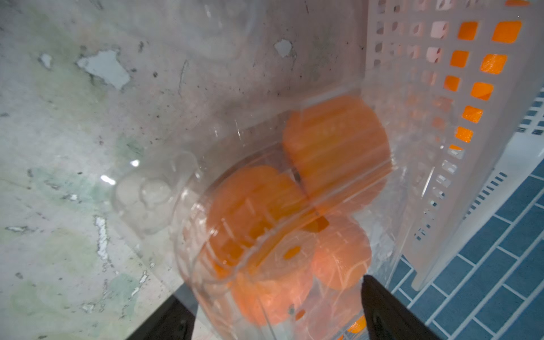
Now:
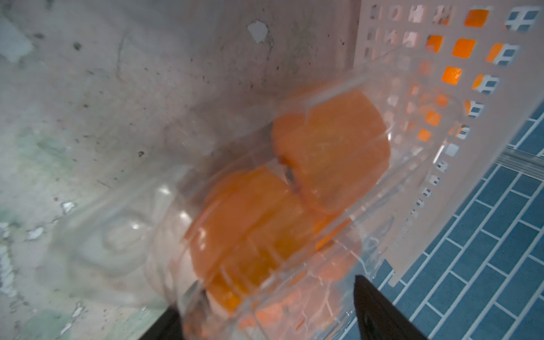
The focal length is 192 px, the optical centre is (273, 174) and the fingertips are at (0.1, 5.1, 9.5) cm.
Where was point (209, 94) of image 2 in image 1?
[243, 102]
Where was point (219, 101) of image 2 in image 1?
[251, 107]
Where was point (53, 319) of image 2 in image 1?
[127, 281]
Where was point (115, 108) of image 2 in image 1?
[176, 117]
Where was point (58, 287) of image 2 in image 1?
[132, 256]
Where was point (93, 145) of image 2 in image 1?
[161, 145]
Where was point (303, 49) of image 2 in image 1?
[323, 57]
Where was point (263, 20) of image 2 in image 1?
[287, 38]
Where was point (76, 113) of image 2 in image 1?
[151, 122]
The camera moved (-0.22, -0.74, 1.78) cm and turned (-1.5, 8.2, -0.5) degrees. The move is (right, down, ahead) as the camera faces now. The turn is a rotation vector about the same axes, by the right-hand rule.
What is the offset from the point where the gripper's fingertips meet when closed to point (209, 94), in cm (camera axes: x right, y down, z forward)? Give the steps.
In image 1: (243, 102)
Lens distortion: small
Corrected for the turn = (243, 102) rotated by (1.5, -8.2, 0.5) degrees = (214, 93)
Shift in x = 214 − 209 = 5 px, too small to triangulate
Depth by eye ≈ 10.6 cm
Right of the camera ≈ -3.6 cm
Down from the camera ≈ -4.2 cm
Offset = (right, down, depth) − fingertips = (-3.6, -4.2, 10.6) − (0.1, 5.1, 9.5) = (-3.7, -9.3, 1.1) cm
Is that point where the fingertips would close? no
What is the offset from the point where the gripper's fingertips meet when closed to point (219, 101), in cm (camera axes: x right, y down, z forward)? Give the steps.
In image 1: (251, 107)
Lens distortion: small
Corrected for the turn = (251, 107) rotated by (1.5, -8.2, 0.5) degrees = (223, 99)
Shift in x = 223 − 219 = 4 px, too small to triangulate
Depth by eye ≈ 11.0 cm
Right of the camera ≈ -3.1 cm
Down from the camera ≈ -4.0 cm
Offset = (right, down, depth) − fingertips = (-3.1, -4.0, 11.0) − (0.1, 5.1, 9.5) = (-3.2, -9.1, 1.5) cm
Is that point where the fingertips would close? no
